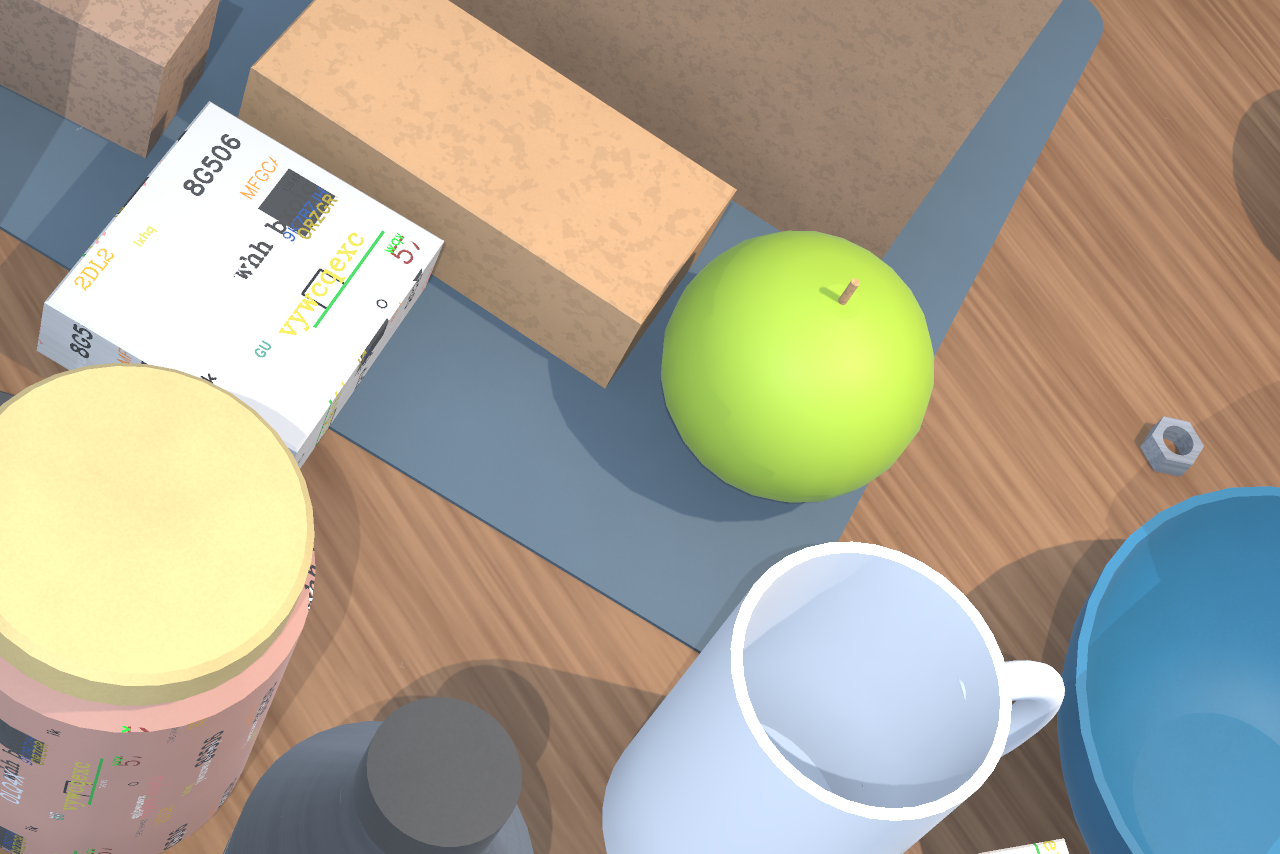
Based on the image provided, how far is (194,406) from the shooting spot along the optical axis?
0.540 metres

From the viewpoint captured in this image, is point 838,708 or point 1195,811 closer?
point 838,708

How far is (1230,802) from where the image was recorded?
707mm

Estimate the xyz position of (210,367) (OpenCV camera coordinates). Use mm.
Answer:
(-117, -16, 649)

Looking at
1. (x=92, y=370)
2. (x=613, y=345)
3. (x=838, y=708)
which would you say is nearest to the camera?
(x=92, y=370)

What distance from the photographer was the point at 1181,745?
71.2cm

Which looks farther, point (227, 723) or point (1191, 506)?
point (1191, 506)

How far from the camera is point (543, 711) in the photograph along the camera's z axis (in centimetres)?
66.0

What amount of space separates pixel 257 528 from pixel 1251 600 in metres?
0.332

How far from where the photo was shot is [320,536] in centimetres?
66.6

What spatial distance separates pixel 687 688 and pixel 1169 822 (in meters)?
0.185

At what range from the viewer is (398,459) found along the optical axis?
0.684 metres

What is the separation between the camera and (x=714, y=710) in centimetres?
56.8

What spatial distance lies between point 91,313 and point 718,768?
0.708 feet

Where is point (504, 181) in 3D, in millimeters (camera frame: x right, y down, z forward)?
(-40, -72, 694)

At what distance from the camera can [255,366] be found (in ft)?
2.142

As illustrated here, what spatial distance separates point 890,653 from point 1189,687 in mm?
147
